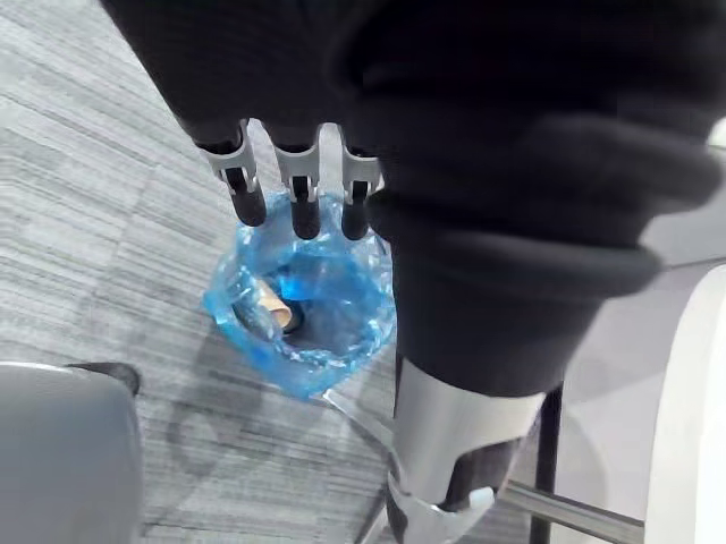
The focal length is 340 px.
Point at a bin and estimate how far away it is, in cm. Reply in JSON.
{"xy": [304, 303], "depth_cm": 58.1}
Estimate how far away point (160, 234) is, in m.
0.523
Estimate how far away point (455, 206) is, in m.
0.056
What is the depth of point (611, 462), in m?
0.788
